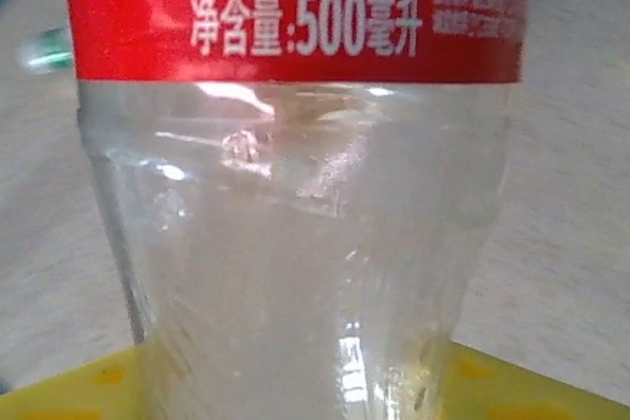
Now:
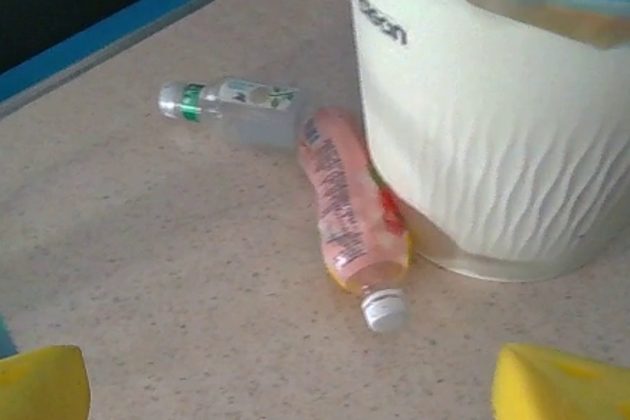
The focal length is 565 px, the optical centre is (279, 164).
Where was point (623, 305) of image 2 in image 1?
[531, 78]
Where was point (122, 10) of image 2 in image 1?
out of view
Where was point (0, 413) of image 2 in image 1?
on the gripper
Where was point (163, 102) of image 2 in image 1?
[34, 61]
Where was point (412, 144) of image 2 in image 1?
out of view
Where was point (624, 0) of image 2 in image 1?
out of view
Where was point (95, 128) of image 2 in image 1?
out of view
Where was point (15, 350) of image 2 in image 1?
out of view
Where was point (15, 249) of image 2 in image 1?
out of view
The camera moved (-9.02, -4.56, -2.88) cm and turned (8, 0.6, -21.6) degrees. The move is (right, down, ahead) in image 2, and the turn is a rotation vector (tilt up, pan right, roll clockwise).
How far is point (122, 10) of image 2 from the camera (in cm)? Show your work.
In image 1: out of view, so can't triangulate
Estimated depth ≈ 81.6 cm
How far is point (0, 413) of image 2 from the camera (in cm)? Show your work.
In image 1: it moves with the camera, so can't triangulate
Estimated depth ≈ 6.8 cm
